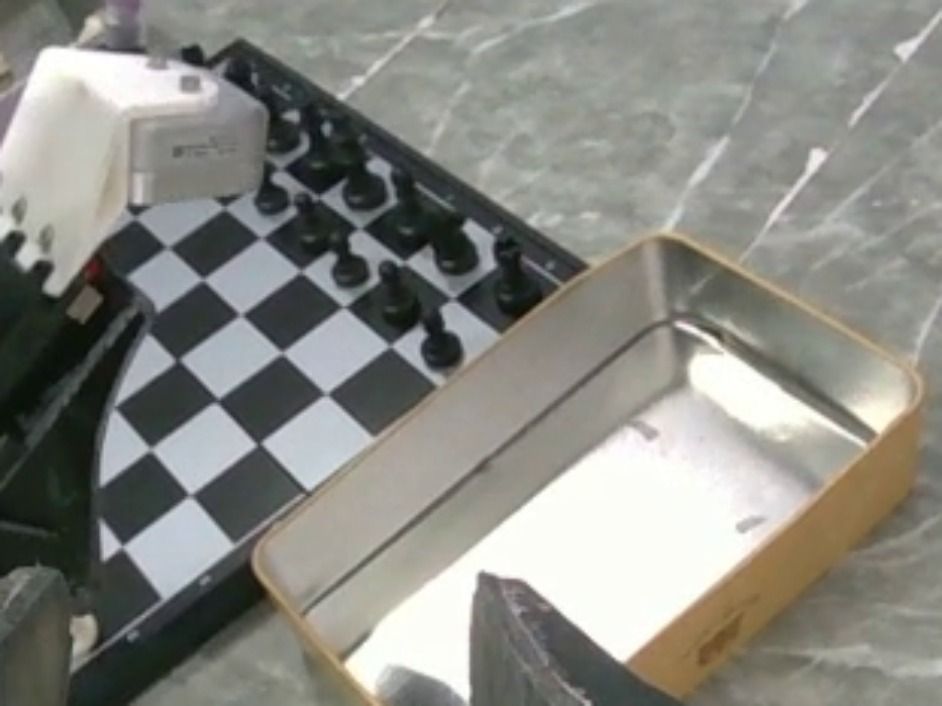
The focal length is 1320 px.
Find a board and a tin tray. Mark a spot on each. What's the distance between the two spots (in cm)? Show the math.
Board: pixel (268, 380), depth ~ 51.7 cm
Tin tray: pixel (661, 456), depth ~ 45.9 cm
Offset across the image ~ 14.3 cm
Depth offset = 51.7 - 45.9 = 5.8 cm
Distance = sqrt(offset across the image**2 + depth offset**2) = sqrt(14.3**2 + 5.8**2) = 15.4 cm
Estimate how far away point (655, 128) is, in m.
0.565
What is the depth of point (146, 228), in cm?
59.7
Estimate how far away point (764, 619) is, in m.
0.406
